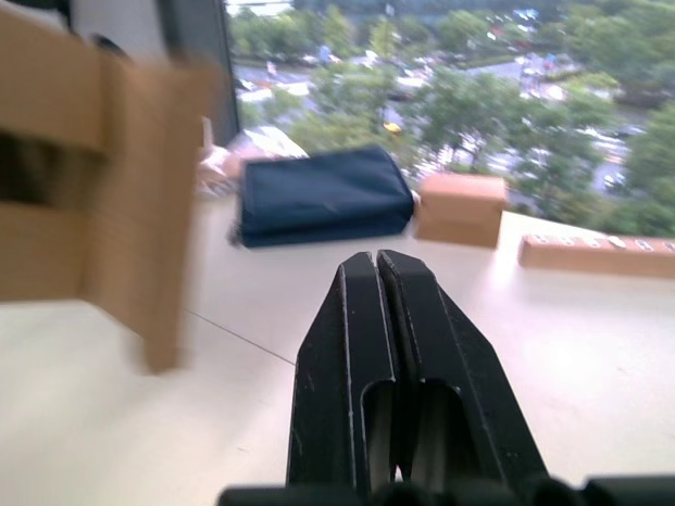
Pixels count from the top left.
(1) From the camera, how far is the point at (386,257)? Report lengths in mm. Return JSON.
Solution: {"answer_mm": 89}
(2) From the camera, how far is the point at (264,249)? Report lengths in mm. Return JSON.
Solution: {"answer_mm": 547}
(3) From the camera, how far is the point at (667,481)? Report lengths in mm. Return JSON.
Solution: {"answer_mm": 53}
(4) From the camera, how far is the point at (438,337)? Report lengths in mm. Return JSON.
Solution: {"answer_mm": 67}
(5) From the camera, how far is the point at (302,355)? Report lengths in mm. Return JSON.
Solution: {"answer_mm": 67}
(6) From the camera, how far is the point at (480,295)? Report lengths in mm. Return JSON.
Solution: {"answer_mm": 436}
